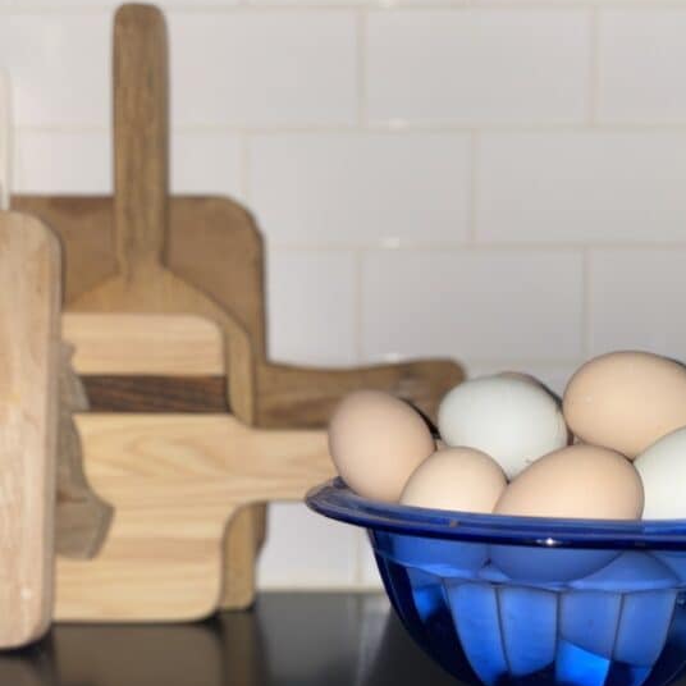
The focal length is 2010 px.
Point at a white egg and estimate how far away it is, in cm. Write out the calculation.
Position in the image: (503, 420)
Edges: (440, 407), (567, 434)
Size in pixels = sqrt((567 - 440)**2 + (434 - 407)**2) = 130 px
Physical size ~ 5.4 cm
Depth = focal length * physical size / size in pixels = 2010 * 5.4 / 130 = 83.5 cm
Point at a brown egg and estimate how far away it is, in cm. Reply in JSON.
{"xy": [632, 401], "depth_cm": 81.9}
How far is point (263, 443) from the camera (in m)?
0.982
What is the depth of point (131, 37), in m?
0.995
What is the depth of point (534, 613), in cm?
78.8
